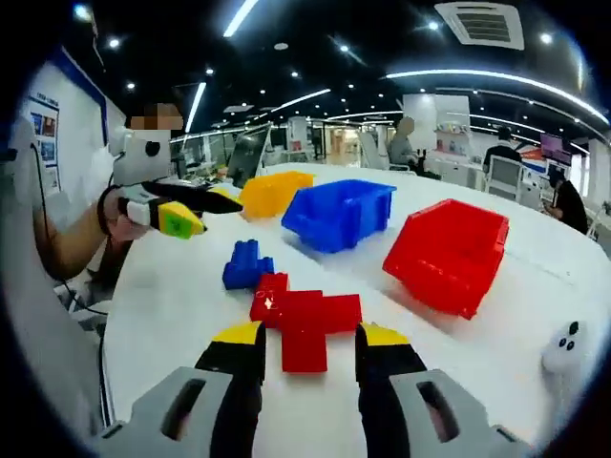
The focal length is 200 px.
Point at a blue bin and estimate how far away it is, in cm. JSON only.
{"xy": [359, 215], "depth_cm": 27.2}
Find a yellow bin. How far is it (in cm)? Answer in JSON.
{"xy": [265, 196], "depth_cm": 42.4}
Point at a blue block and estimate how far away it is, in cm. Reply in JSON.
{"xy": [242, 272], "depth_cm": 20.3}
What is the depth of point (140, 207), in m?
0.137
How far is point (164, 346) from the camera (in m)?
0.134
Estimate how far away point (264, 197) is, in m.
0.424
